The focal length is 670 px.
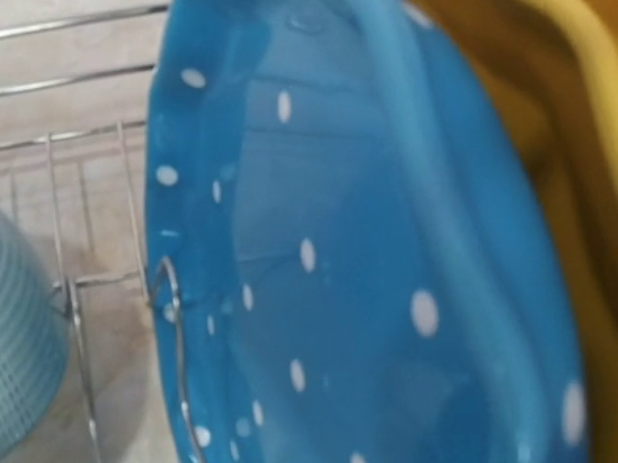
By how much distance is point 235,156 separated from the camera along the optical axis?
0.578 ft

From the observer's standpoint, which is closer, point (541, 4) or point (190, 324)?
point (541, 4)

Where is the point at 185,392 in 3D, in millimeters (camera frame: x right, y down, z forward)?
(-44, 57, 233)

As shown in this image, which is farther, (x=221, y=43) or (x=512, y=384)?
(x=221, y=43)

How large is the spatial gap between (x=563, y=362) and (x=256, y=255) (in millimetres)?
107

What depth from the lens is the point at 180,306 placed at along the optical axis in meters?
0.23

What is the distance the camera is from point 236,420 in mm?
218

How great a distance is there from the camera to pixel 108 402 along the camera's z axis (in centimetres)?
24.7

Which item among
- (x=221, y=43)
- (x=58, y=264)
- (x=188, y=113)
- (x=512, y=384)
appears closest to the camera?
(x=512, y=384)

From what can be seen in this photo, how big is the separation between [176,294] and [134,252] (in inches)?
1.85

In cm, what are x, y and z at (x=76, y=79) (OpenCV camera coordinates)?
(-10.5, -6.9, 29.1)

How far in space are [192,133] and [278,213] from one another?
2.39 inches

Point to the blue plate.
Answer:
[347, 304]

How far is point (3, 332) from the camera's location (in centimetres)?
16.7

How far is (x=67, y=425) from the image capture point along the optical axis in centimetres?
24.2

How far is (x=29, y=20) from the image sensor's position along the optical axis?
0.30m

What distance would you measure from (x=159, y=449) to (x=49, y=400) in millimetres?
71

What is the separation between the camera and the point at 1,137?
281 mm
